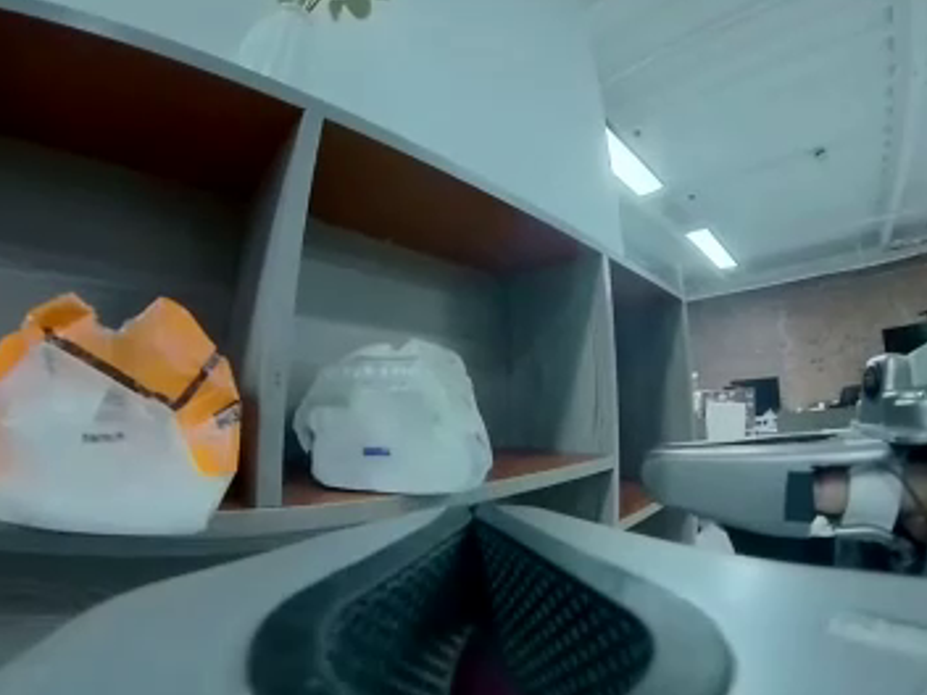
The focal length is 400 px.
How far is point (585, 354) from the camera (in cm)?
38.6
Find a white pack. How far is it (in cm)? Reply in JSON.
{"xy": [391, 422], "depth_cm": 20.4}
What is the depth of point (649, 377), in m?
0.570
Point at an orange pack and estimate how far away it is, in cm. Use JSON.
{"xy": [101, 417], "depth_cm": 11.5}
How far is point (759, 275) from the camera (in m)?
4.014
